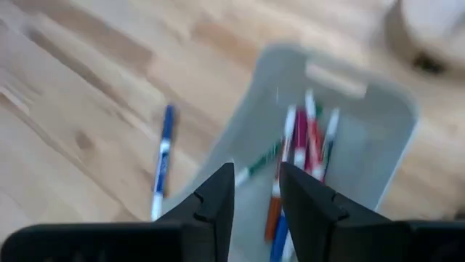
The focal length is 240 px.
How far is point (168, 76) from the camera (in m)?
0.312
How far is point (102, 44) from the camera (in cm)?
34.3
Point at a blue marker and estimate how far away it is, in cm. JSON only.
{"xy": [165, 143], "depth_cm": 28.5}
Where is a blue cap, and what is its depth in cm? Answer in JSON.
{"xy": [170, 112], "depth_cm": 29.6}
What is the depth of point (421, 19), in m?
0.244
